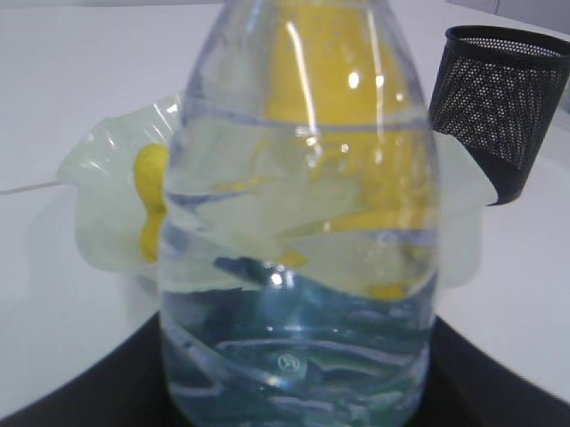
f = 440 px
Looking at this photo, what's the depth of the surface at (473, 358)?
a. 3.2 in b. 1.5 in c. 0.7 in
a.
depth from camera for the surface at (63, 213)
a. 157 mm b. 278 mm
b.
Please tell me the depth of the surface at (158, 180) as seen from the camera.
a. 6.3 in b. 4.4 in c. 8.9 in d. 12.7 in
a.
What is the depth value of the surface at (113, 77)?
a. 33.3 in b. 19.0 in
b.
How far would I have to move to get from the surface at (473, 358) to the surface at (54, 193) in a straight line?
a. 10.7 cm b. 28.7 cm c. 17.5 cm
b.
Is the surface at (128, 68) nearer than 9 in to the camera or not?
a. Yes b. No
b.
